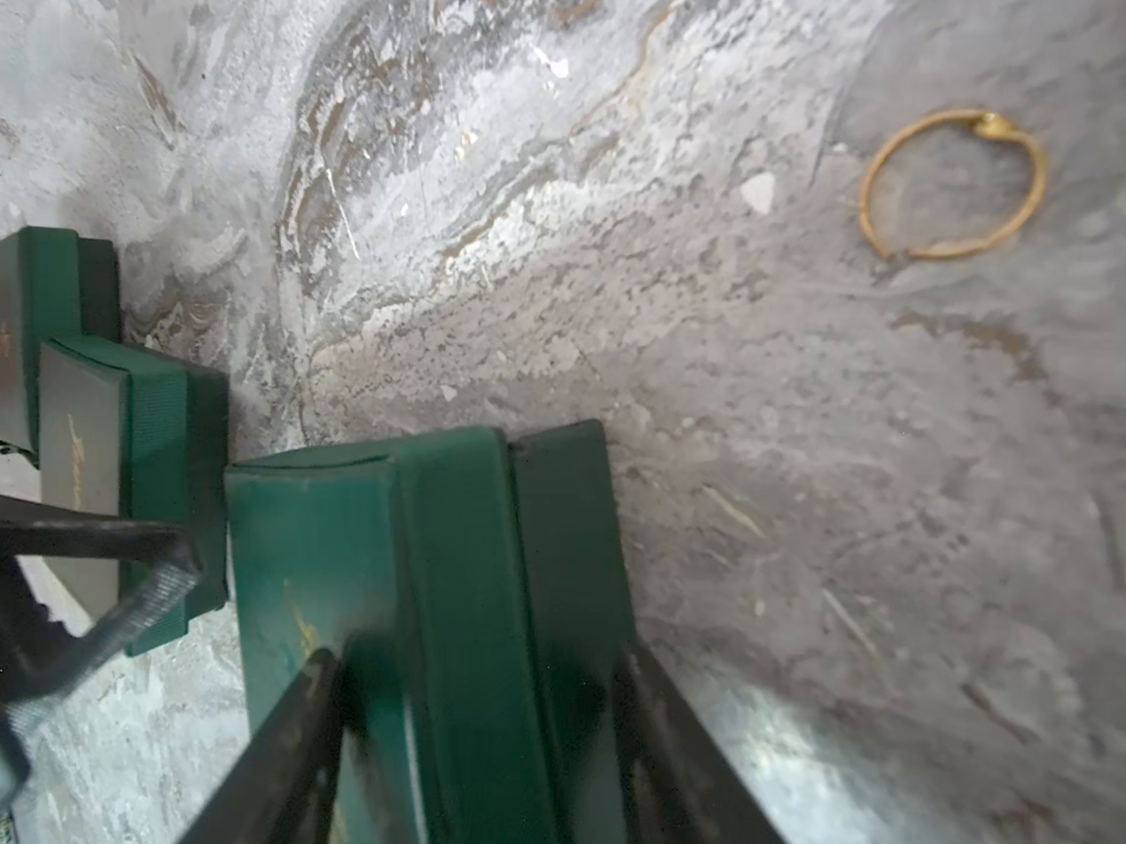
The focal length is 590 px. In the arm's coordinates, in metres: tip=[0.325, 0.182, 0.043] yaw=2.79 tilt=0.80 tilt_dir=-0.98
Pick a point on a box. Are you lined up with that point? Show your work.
Box: pixel (461, 556)
Going straight down, the gripper lands at: (490, 683)
Offset right in the image ≈ 0.000 m
Offset up in the image ≈ 0.021 m
Image right, in the arm's axes = (cos(yaw), sin(yaw)) = (cos(2.79), sin(2.79)) = (-0.939, 0.344)
Image up, in the arm's axes = (-sin(yaw), cos(yaw)) = (-0.344, -0.939)
Move = offset right * image right + offset up * image up = 0.000 * (-0.939, 0.344) + 0.021 * (-0.344, -0.939) = (-0.007, -0.020) m
New position = tip + move = (0.325, 0.182) + (-0.007, -0.020) = (0.318, 0.162) m
Length of the move = sqrt((-0.007)^2 + (-0.020)^2) = 0.021 m
Lined up (within 0.02 m)? 0.021 >= 0.02, so no
